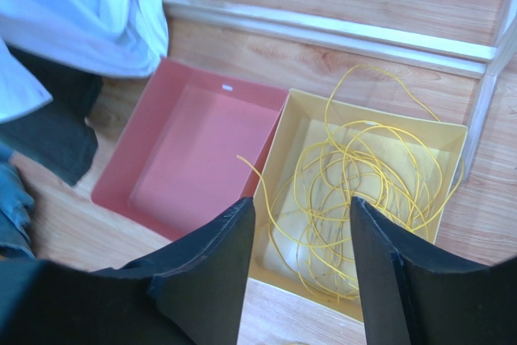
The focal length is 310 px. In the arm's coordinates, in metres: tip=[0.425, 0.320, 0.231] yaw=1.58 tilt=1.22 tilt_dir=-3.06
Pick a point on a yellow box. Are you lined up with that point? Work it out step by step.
Yellow box: at (302, 131)
Where the gripper would land if lowered straight down: (344, 246)
Gap right in the picture ~ -0.044 m
Gap up in the picture ~ 0.139 m
Picture right, in the arm's axes = (cos(yaw), sin(yaw)) = (cos(1.58), sin(1.58)) = (-0.009, 1.000)
Picture up, in the arm's axes = (-sin(yaw), cos(yaw)) = (-1.000, -0.009)
Move = gap right * picture right + gap up * picture up = -0.044 * (-0.009, 1.000) + 0.139 * (-1.000, -0.009) = (-0.139, -0.045) m
New position = tip + move = (0.425, 0.320) + (-0.139, -0.045) = (0.286, 0.275) m
Distance to move = sqrt((-0.139)**2 + (-0.045)**2) = 0.146 m
Lined up (within 0.02 m)? 0.146 >= 0.02, so no
